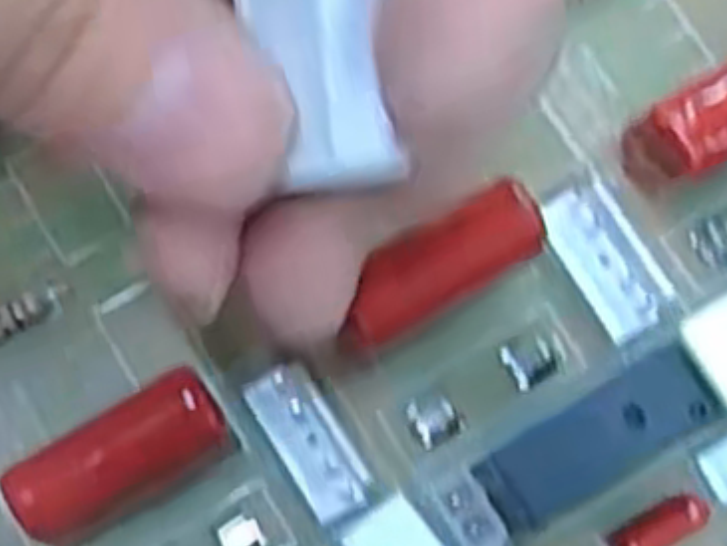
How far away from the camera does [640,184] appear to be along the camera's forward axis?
18.9 centimetres

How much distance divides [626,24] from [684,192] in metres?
0.025

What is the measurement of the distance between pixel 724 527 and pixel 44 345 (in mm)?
92

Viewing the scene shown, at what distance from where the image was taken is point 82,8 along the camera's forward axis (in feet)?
0.396

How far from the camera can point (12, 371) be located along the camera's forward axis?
0.181 meters

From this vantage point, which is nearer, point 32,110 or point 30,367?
point 32,110

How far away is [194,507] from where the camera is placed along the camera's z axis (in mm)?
178

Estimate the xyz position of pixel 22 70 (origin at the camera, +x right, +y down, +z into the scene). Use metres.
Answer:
(-0.030, -0.018, 0.120)

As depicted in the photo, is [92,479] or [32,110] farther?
[92,479]

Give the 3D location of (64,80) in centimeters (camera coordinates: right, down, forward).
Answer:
(-2.7, -1.7, 12.3)

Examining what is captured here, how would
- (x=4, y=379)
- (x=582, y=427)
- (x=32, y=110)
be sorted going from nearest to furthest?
1. (x=32, y=110)
2. (x=582, y=427)
3. (x=4, y=379)

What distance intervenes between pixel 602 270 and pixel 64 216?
7.2cm

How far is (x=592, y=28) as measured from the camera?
0.634ft

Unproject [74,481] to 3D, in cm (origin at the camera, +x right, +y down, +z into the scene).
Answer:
(-3.4, 2.5, 16.1)

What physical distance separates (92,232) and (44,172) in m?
0.011

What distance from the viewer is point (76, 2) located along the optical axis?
0.120 meters

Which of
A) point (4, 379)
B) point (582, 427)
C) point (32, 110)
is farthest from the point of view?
point (4, 379)

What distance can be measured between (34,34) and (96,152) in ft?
0.049

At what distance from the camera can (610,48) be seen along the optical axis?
0.633 feet

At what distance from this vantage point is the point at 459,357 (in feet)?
0.604

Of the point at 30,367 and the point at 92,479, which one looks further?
the point at 30,367

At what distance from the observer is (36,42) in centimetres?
11.9
